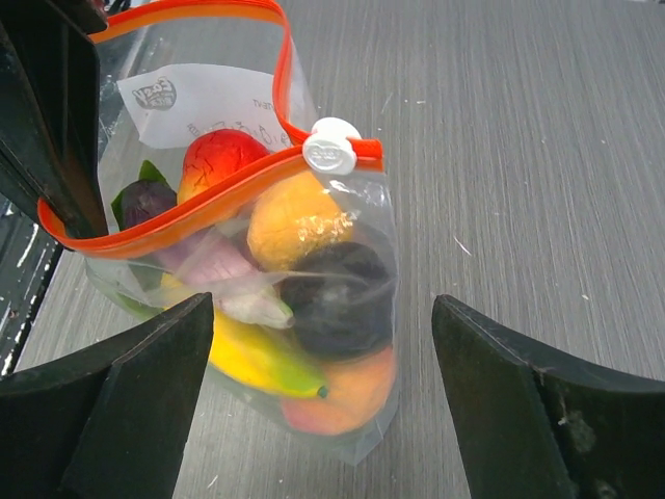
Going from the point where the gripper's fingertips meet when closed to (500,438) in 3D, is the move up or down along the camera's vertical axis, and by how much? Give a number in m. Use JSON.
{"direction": "down", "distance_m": 0.024}

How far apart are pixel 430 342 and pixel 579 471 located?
0.971ft

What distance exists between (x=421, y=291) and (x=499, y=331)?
27.3 cm

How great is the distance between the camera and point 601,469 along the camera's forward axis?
6.2 cm

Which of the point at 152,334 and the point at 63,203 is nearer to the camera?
the point at 152,334

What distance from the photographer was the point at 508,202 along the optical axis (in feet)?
1.38

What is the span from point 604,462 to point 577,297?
37.3 centimetres

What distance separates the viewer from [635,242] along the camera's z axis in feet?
1.34

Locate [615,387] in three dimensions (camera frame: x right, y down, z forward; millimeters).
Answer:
(47, 21, 65)

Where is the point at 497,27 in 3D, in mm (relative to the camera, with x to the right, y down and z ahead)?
(226, -301, 537)

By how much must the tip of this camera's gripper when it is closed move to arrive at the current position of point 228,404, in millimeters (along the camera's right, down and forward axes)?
(-77, 103, 176)

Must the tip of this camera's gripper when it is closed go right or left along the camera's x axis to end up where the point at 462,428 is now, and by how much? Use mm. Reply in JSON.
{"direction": "right", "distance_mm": 42}

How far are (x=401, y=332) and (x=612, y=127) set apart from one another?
0.36 meters

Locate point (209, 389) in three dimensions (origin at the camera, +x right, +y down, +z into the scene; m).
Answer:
(-0.095, 0.109, 0.329)

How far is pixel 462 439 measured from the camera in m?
0.12

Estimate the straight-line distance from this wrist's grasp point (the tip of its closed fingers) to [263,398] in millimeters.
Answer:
212

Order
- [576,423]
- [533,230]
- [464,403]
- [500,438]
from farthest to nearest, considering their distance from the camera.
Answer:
[533,230], [464,403], [500,438], [576,423]

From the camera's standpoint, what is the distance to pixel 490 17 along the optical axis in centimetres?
54.5

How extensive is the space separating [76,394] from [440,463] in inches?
12.25

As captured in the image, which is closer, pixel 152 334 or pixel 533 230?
pixel 152 334

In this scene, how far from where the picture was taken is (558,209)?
0.42 meters

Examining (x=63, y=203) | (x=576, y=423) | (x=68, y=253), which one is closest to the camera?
(x=576, y=423)

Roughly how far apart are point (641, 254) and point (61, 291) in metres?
0.55

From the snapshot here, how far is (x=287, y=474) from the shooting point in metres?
0.31

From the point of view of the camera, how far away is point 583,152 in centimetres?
45.5

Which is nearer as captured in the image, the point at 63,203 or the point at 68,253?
the point at 63,203

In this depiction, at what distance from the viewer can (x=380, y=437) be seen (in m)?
0.32
